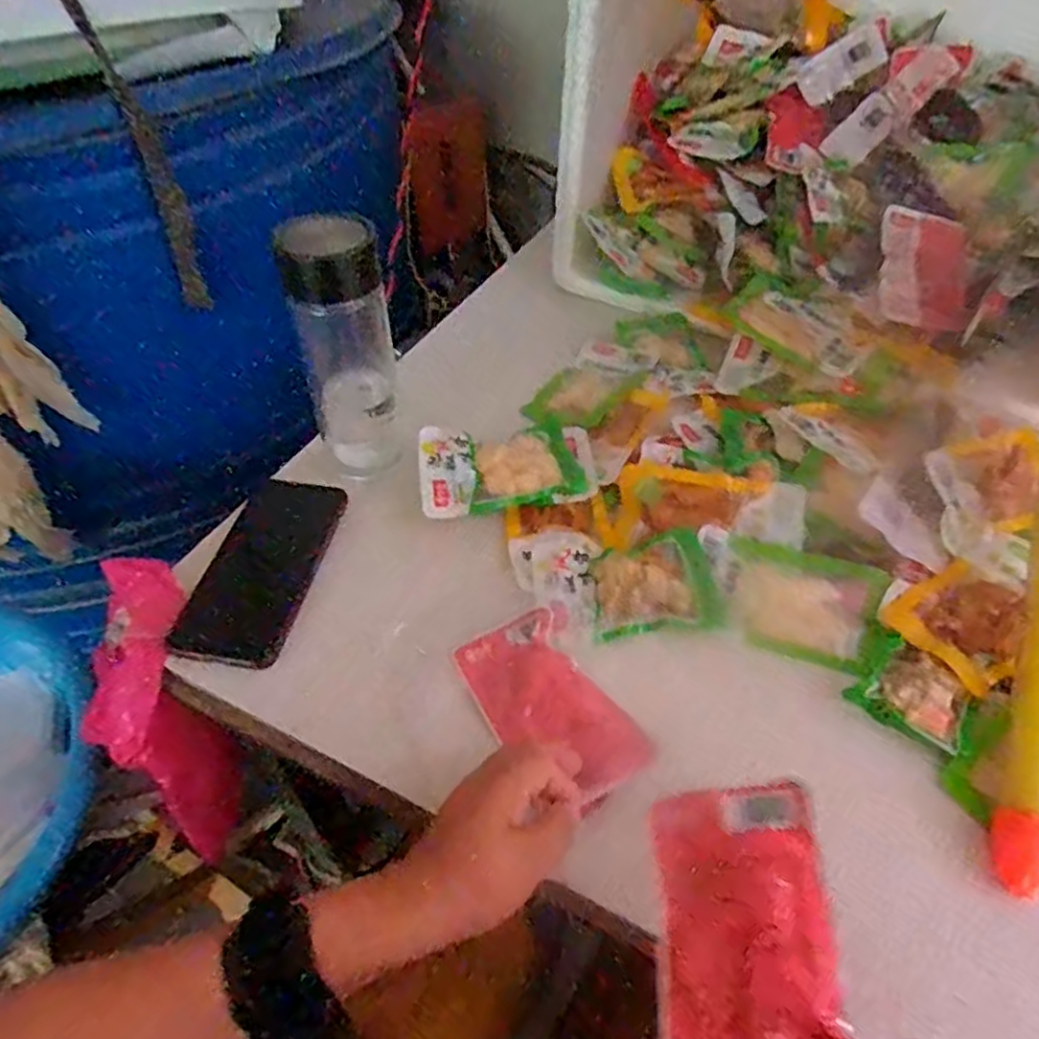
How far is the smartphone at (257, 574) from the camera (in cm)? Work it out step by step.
Opposite edges: (304, 484), (215, 661)
True size across the view ≈ 14.9 cm
Apparent size = sqrt((304 - 215)^2 + (661 - 484)^2) = 198 px
Focal length ≈ 680 px
Depth = focal length * true size / apparent size = 680 * 14.9 / 198 = 51.2 cm
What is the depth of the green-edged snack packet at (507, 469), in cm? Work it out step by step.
Opposite edges: (419, 474), (595, 474)
True size across the view ≈ 14.5 cm
Apparent size = 595 - 419 = 176 px
Depth = focal length * true size / apparent size = 680 * 14.5 / 176 = 56.0 cm
